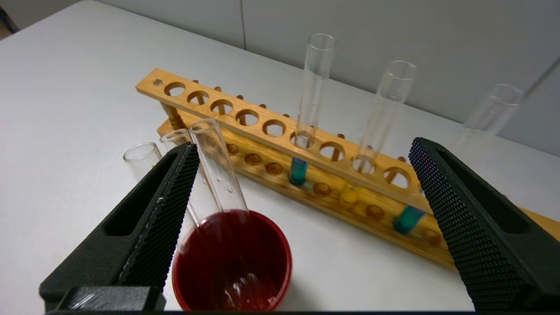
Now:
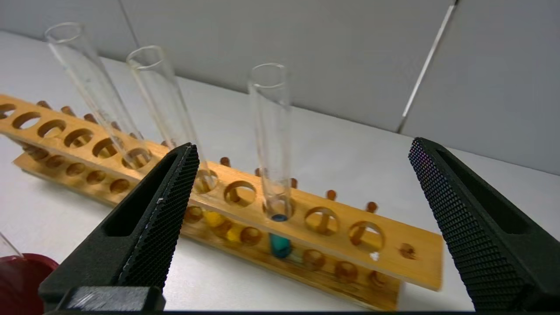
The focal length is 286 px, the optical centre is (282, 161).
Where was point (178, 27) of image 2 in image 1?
[293, 17]
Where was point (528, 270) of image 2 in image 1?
on the gripper
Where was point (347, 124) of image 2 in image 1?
[441, 120]
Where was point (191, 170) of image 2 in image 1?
on the gripper
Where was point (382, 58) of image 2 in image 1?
[498, 65]
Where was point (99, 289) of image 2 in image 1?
on the gripper
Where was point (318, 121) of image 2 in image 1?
[414, 115]
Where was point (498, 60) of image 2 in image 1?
out of view
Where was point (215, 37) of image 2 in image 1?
[329, 29]
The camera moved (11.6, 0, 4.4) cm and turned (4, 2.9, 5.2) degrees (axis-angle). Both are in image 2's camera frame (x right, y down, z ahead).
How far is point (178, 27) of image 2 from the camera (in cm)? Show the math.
Same point in image 1: (293, 17)
Lens distortion: small
With the camera's turn undone = (293, 17) rotated by (-4, -2.9, -5.2) degrees = (267, 41)
Parallax in x = 267 - 178 = 89 px
Pixels from centre = 267 - 282 = -15 px
Depth = (focal length * move right - pixels from centre * move ahead) / parallax = (286 * 11.6 - (-15) * 4.4) / 89 = (3317.6 - (-66)) / 89 = 3383.6 / 89 = 38.0 cm
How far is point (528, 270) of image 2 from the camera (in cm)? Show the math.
Same point in image 1: it moves with the camera, so can't triangulate
Depth ~ 6.7 cm
